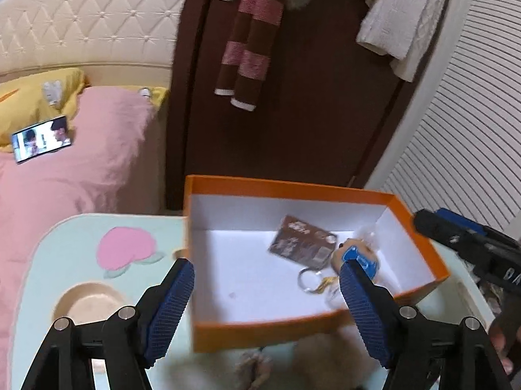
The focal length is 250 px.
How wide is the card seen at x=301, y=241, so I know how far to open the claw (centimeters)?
I'd put it at 5.7 cm.
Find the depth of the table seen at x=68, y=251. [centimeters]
Looks like 17.0 cm.
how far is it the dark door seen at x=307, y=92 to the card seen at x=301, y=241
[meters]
It comes to 0.635 m.
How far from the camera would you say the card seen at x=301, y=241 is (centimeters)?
Roughly 22.0 cm from the viewpoint.
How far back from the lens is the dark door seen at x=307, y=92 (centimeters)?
I'd estimate 71.8 cm.
